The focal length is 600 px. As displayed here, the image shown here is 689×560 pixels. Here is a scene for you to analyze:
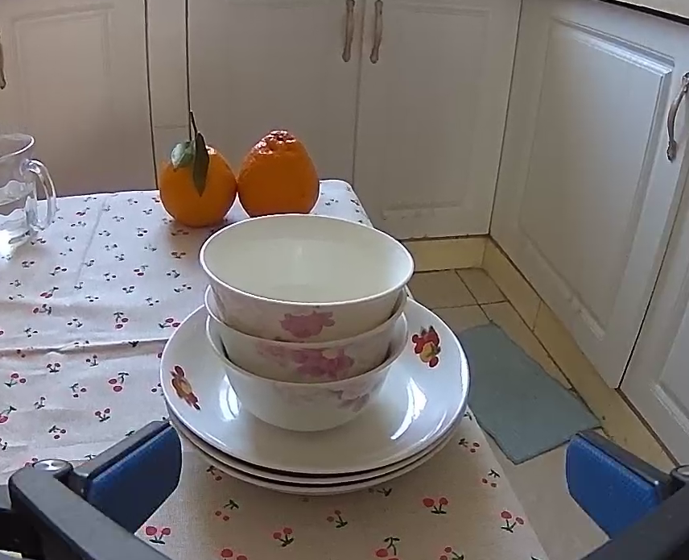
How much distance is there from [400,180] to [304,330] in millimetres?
1203

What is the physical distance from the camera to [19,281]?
0.49 metres

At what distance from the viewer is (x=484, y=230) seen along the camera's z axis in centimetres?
156.2

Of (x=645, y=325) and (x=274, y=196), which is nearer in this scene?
(x=274, y=196)

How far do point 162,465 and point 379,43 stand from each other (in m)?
1.26

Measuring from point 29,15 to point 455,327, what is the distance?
1.18 meters

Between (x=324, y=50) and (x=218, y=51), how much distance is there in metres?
0.23

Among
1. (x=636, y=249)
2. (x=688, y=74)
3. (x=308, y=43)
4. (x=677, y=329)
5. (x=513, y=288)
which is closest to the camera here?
(x=688, y=74)

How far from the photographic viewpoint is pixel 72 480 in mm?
91

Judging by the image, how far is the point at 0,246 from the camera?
541 millimetres

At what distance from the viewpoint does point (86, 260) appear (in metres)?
0.52

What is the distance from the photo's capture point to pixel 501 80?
133.9 centimetres

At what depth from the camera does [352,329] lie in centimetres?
27.8

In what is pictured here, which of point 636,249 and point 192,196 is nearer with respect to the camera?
point 192,196

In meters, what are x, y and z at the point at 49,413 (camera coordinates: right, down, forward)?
(-0.194, 0.086, 0.353)

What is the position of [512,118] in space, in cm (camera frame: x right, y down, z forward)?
(39.9, -39.0, 136.6)

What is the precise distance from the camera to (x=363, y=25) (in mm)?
1218

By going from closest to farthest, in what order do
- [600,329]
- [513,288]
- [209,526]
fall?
1. [209,526]
2. [600,329]
3. [513,288]

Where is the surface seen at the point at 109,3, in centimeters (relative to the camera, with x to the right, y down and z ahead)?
(-49.2, -57.0, 108.1)

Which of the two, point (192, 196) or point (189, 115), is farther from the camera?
point (189, 115)

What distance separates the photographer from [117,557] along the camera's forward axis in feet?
0.21

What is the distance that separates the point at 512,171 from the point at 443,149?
0.18 meters

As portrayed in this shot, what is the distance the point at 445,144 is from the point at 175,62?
0.66 meters
